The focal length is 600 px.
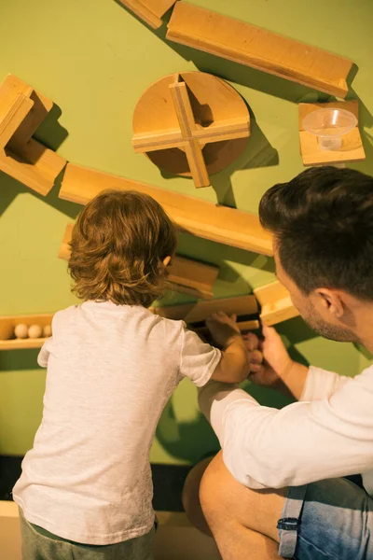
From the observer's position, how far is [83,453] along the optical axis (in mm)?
1054

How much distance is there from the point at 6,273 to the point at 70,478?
493 mm

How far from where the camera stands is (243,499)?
1.06 meters

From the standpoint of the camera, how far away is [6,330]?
1349mm

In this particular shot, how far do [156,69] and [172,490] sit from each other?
0.98m

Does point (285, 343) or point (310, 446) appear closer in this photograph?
point (310, 446)

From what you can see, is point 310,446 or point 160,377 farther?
point 160,377

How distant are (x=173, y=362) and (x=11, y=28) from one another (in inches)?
26.5

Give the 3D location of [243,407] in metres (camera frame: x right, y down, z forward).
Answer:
(0.10, 0.23, 1.07)

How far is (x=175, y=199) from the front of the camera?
119 centimetres

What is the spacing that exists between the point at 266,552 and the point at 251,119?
0.77 meters

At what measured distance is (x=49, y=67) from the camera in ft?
3.66

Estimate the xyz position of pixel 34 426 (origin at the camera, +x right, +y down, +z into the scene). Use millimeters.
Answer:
(-375, 361, 1495)

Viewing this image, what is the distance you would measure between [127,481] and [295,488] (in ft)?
0.96

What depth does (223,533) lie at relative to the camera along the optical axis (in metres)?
1.09

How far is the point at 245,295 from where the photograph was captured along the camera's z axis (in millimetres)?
1284

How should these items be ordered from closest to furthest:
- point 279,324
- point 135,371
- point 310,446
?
point 310,446
point 135,371
point 279,324

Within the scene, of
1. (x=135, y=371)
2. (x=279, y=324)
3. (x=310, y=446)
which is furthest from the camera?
(x=279, y=324)

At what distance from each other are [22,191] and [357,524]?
88 cm

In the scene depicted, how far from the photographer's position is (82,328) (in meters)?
1.09

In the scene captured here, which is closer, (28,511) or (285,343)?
(28,511)

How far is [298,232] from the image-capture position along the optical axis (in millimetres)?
892

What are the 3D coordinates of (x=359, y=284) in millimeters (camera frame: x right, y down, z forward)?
(247, 6, 862)
